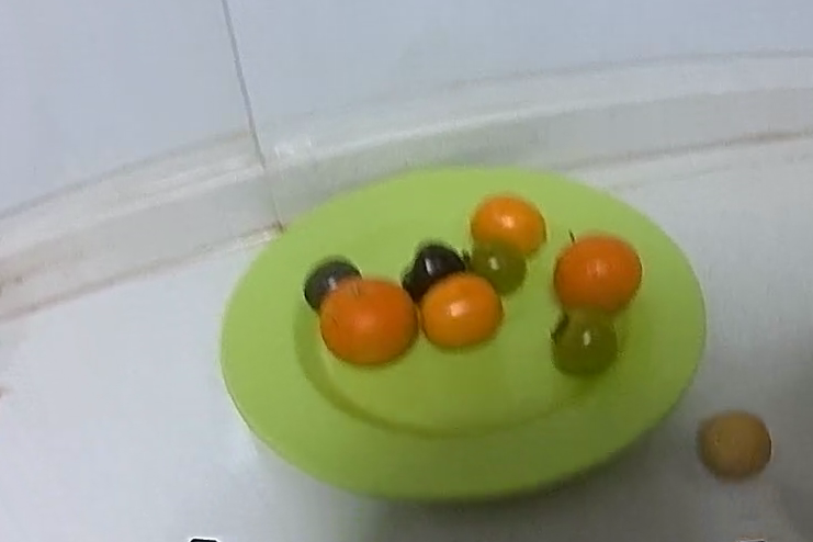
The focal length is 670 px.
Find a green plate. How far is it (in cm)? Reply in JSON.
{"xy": [482, 420], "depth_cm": 26.8}
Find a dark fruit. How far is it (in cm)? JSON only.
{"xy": [329, 272], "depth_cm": 30.2}
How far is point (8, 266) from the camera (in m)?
0.33
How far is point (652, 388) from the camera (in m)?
0.26
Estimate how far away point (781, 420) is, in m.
0.27
